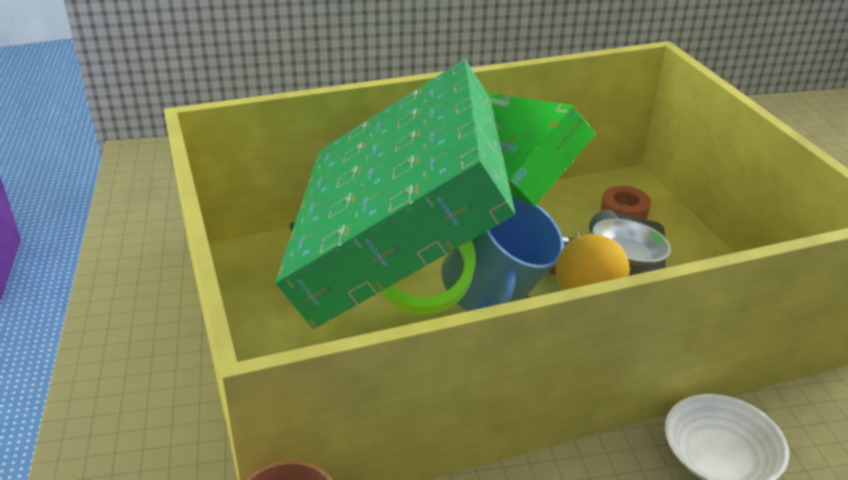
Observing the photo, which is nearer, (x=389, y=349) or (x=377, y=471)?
(x=389, y=349)

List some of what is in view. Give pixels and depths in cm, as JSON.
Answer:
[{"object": "bowl", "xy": [635, 240], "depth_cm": 85.8}, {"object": "box", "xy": [396, 196], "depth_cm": 65.2}]

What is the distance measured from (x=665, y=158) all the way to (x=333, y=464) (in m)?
0.621

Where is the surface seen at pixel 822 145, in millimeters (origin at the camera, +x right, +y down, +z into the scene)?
(554, -131, 1181)

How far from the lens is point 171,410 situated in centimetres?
76.9

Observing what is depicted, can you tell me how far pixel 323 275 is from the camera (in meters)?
0.652

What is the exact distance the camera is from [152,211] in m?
1.020

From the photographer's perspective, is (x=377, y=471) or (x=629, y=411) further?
(x=629, y=411)

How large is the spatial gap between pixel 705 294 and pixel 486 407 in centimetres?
20.1

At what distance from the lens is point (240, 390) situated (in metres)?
0.582

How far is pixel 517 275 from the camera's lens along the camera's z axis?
0.773 m

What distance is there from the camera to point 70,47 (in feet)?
11.039

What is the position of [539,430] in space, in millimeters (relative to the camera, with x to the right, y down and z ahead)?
(99, 163, 724)

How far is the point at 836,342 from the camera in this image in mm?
802

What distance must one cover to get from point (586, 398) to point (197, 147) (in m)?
0.476

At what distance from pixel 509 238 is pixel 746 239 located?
28.8 centimetres

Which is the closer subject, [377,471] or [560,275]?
[377,471]

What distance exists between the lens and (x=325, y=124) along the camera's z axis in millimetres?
931
